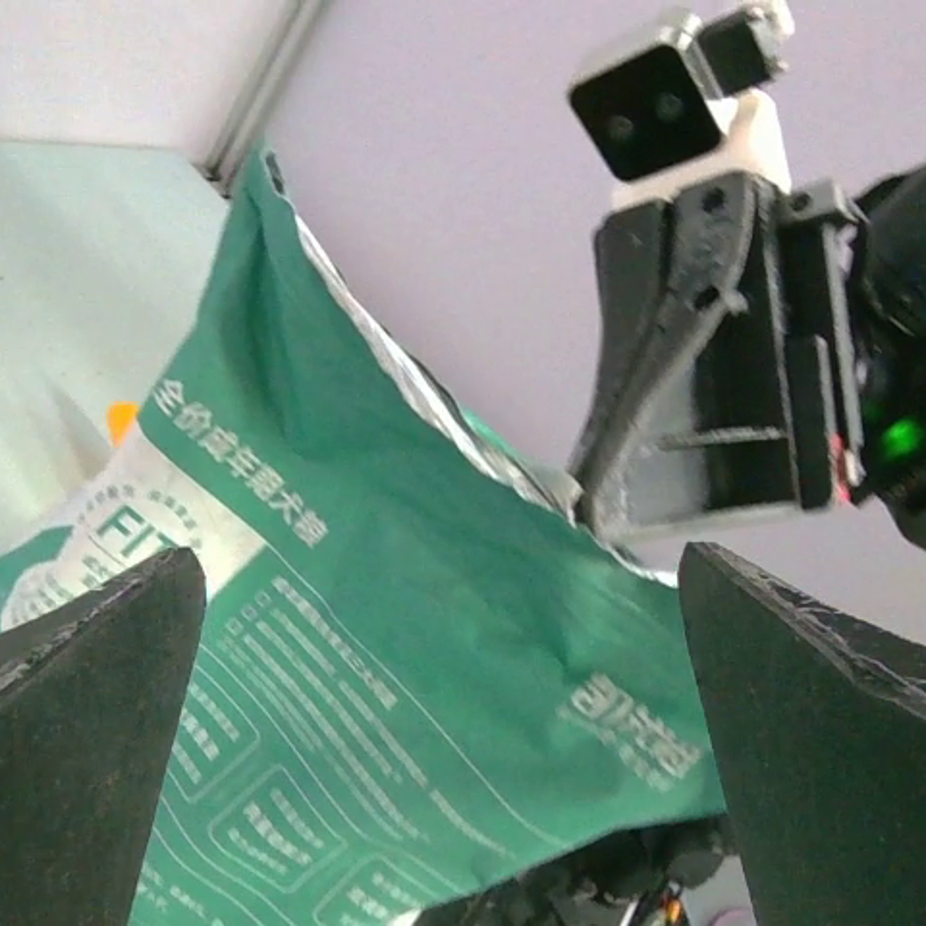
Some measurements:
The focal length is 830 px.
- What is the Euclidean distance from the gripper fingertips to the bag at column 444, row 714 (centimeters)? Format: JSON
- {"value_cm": 7.5}
